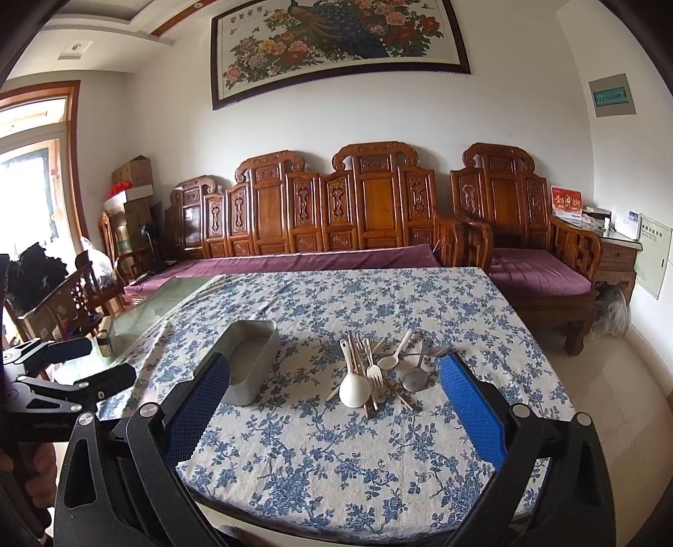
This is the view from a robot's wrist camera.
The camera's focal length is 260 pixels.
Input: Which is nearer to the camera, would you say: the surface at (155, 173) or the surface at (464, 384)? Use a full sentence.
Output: Measured from the camera, the closer of the surface at (155, 173) and the surface at (464, 384) is the surface at (464, 384).
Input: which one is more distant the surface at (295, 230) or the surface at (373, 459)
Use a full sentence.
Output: Measured from the camera, the farther of the surface at (295, 230) and the surface at (373, 459) is the surface at (295, 230).
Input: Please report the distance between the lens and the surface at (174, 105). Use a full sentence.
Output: By my estimate, the surface at (174, 105) is 1.49 metres from the camera.
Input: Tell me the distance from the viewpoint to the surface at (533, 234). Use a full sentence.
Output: The scene depth at the surface at (533, 234) is 1.25 metres.
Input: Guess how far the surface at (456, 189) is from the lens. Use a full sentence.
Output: The range from the camera to the surface at (456, 189) is 1.35 metres.
